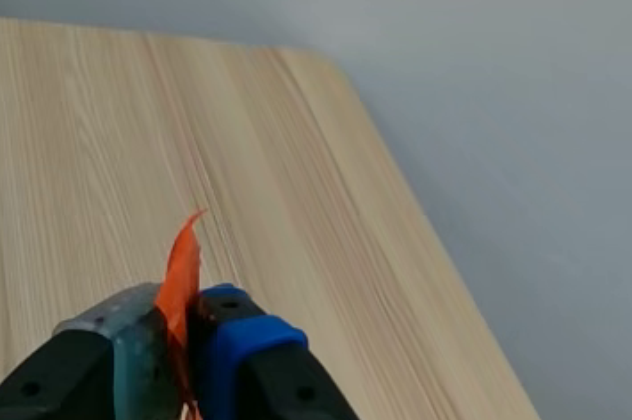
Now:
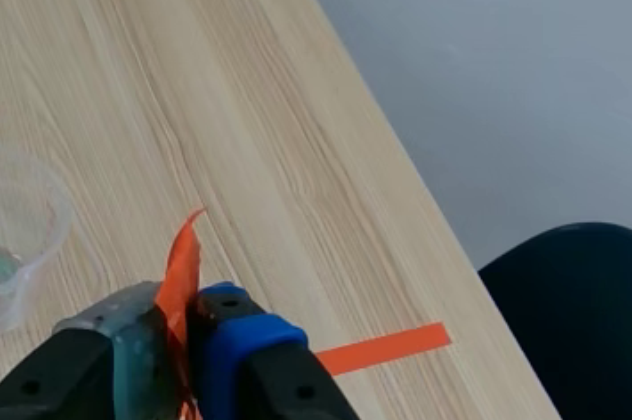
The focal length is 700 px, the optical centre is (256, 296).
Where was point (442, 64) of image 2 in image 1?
[547, 276]
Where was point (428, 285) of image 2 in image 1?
out of view
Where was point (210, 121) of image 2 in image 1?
hidden
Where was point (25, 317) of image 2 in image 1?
out of view
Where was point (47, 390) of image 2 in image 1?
on the gripper
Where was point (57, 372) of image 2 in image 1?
on the gripper
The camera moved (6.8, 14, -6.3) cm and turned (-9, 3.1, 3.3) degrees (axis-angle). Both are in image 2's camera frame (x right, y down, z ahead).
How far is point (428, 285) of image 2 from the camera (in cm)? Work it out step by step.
Match in image 1: out of view, so can't triangulate
Estimated depth ~ 58.4 cm
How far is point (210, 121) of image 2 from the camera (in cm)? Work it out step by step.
Match in image 1: hidden, so can't triangulate
Estimated depth ~ 59.1 cm
